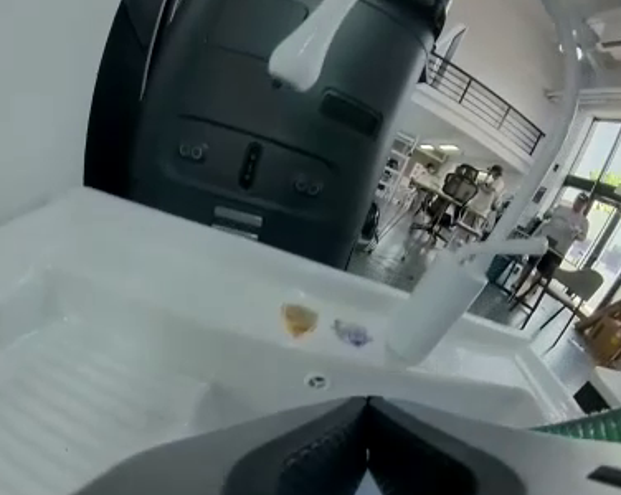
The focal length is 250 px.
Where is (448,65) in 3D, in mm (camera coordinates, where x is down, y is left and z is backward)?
(-4218, -2840, -4427)

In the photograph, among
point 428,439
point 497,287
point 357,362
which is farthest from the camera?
point 497,287

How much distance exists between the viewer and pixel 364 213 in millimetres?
609

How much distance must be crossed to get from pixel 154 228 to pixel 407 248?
271.6 cm

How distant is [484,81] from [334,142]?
654.0 cm

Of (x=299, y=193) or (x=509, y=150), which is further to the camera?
(x=509, y=150)

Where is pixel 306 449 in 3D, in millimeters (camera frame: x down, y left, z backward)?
(62, 4, -63)

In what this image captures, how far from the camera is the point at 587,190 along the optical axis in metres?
3.622

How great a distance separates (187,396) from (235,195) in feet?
1.317

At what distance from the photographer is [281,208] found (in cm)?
53.5

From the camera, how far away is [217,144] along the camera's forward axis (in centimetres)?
47.7

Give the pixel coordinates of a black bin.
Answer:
(266,75)

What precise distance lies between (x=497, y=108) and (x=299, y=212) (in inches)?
269.42

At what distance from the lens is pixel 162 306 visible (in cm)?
20.9

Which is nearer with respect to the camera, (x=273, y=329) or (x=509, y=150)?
(x=273, y=329)

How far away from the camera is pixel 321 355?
21.6 cm

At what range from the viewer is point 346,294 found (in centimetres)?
28.8

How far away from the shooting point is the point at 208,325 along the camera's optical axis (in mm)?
208
